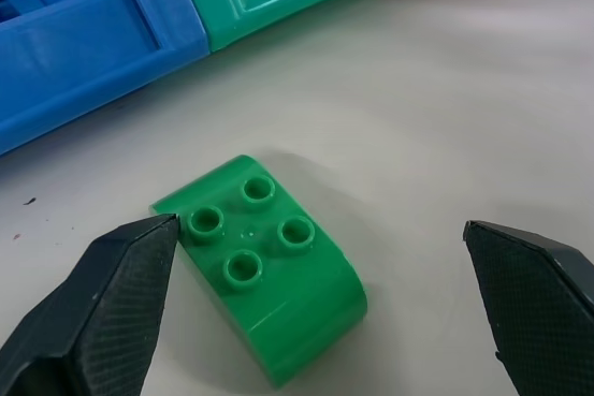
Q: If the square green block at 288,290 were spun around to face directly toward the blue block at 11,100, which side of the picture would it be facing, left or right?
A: left
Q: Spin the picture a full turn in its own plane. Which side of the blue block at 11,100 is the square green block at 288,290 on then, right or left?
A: right
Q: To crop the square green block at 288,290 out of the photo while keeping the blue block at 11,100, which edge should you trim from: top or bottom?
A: bottom
